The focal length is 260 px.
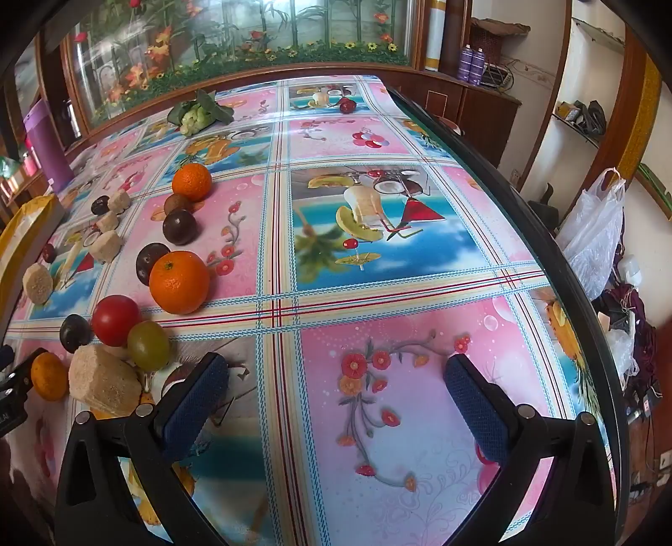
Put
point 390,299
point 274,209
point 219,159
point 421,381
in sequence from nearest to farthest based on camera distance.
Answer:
1. point 421,381
2. point 390,299
3. point 274,209
4. point 219,159

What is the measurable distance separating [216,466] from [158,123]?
1.797ft

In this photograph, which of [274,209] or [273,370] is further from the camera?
[274,209]

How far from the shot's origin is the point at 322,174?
20.5 cm

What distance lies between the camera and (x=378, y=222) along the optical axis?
6.68 inches

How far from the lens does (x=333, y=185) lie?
196mm

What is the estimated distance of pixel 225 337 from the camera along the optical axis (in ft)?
0.393

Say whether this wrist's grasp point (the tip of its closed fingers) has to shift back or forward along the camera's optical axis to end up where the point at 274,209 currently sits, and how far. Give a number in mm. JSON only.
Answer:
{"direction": "forward", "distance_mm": 49}

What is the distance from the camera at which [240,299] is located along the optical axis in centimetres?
13.4

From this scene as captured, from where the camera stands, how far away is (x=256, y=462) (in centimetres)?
8.5

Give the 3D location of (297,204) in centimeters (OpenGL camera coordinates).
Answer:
(-2.6, 5.5, -18.1)

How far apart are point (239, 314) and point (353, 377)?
2.59 inches

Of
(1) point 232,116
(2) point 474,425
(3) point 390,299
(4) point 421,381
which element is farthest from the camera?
(1) point 232,116

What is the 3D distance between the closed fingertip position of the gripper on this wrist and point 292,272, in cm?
5.0

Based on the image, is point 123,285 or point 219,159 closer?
point 123,285

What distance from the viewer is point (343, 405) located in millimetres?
102

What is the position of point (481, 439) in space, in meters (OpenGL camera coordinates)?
(0.052, -0.056, -0.067)

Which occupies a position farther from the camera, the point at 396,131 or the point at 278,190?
the point at 396,131

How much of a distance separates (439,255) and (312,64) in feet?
3.941

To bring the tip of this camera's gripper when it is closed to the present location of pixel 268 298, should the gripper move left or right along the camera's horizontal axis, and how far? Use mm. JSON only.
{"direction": "left", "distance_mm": 36}

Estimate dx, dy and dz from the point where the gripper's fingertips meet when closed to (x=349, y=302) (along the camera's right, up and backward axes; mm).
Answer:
(7, 25, -4)

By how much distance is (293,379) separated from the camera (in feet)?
0.357

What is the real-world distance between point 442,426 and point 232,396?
0.310 feet

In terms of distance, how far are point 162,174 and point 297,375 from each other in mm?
264

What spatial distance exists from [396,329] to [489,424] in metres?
0.067

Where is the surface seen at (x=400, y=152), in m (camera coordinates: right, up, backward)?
(0.068, 0.131, -0.235)

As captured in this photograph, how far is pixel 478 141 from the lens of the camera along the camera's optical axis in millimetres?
1083
